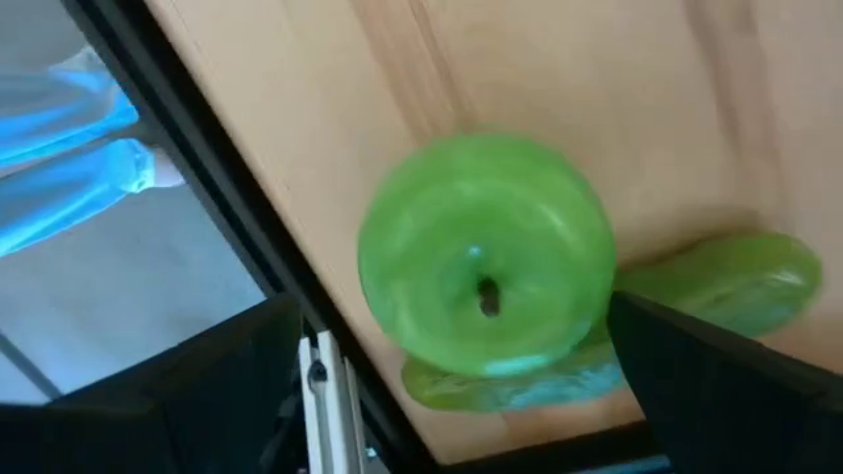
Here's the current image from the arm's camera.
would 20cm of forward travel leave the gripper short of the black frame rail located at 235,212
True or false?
false

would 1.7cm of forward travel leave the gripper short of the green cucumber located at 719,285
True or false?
true

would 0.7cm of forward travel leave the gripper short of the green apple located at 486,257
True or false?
true

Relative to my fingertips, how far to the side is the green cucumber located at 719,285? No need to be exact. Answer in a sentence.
Seen from the wrist camera, the green cucumber located at 719,285 is offset from the fingertips by 0.10m to the right.

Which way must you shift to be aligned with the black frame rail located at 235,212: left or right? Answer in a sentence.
In the photo, the black frame rail located at 235,212 is found to the left of the gripper.

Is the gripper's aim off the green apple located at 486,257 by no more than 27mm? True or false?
true

